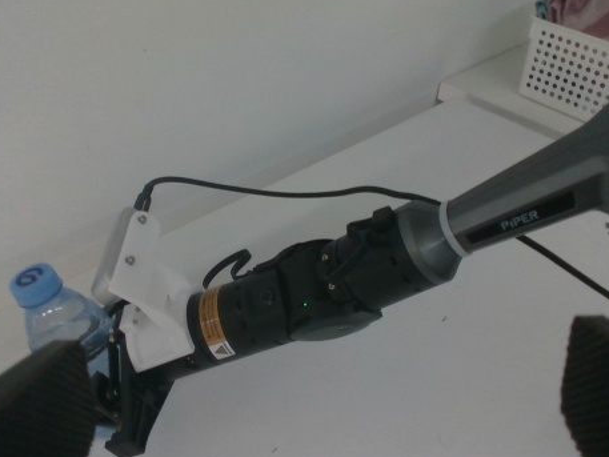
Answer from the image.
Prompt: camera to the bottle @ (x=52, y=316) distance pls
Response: 40.9 centimeters

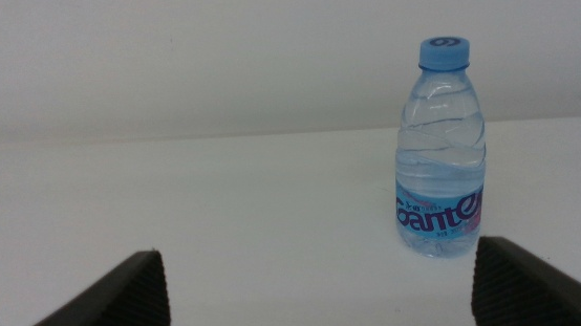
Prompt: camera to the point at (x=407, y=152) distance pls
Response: 34.1 centimeters

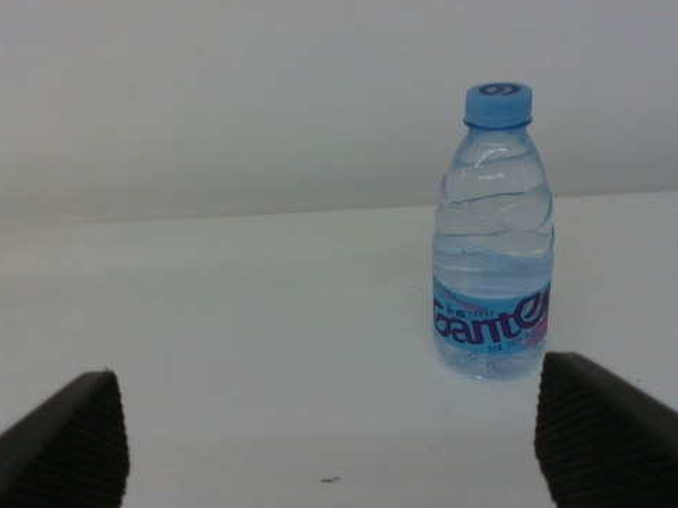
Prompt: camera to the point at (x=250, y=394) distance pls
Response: 38.4 centimeters

